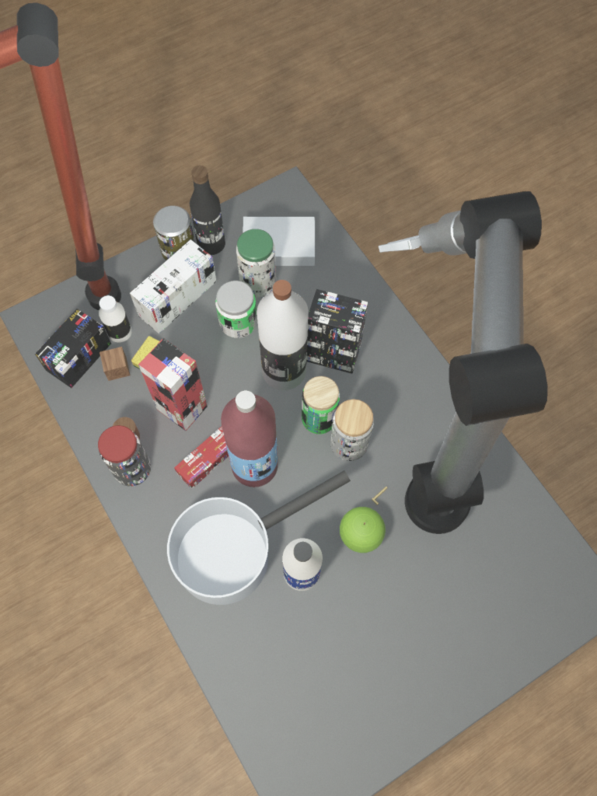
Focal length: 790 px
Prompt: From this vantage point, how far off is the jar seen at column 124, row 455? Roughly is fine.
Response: about 1.3 metres

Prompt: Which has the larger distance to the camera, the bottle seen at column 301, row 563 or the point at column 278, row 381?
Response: the point at column 278, row 381

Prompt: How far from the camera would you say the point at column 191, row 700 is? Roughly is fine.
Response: about 1.9 metres

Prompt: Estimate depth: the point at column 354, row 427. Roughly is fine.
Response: about 1.4 metres

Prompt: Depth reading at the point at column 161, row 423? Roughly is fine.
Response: about 1.5 metres

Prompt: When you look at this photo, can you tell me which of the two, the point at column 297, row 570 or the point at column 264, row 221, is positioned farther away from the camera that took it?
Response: the point at column 264, row 221

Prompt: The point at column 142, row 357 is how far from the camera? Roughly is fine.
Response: about 1.5 metres

